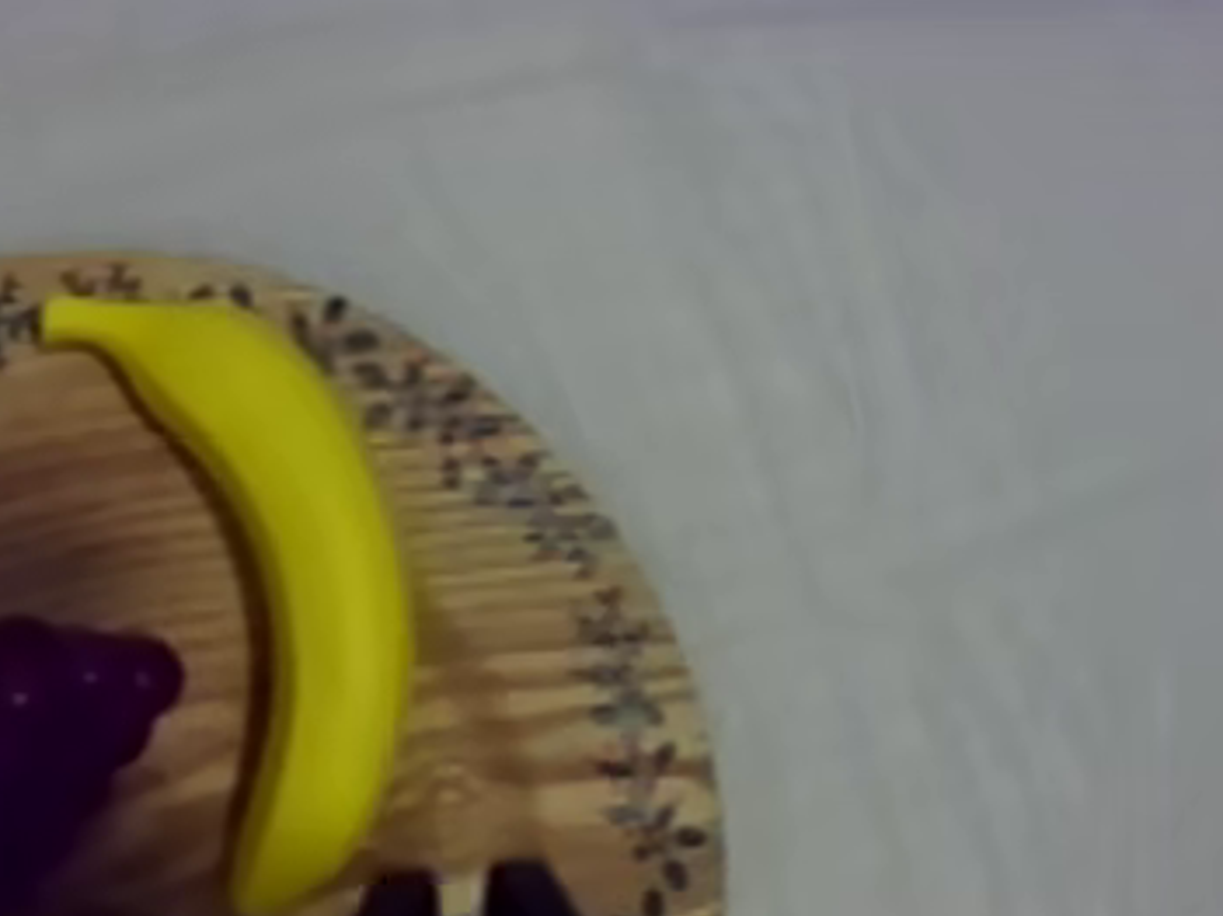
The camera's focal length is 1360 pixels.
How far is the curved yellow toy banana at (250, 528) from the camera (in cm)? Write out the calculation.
Real size ≈ 13.9 cm
Edge pixels: (175, 305), (356, 844)
Apparent size = √((356 − 175)² + (844 − 305)²) = 569 px
Distance = focal length × real size ÷ apparent size = 1360 × 13.9 ÷ 569 = 33.2 cm
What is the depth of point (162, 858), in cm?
33.5
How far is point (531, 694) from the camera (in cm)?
35.7
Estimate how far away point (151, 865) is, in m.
0.334
